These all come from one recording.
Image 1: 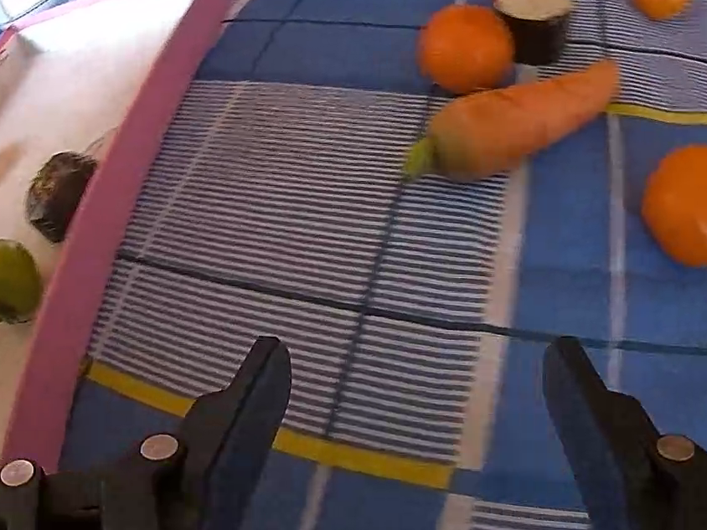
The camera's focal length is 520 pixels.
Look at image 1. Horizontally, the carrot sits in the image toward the right.
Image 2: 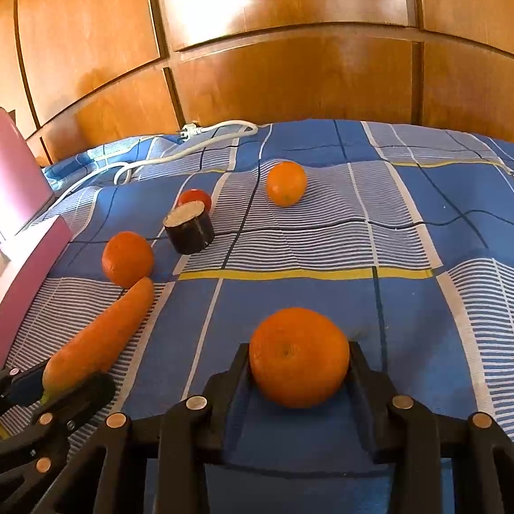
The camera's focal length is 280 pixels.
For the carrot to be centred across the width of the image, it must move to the right.
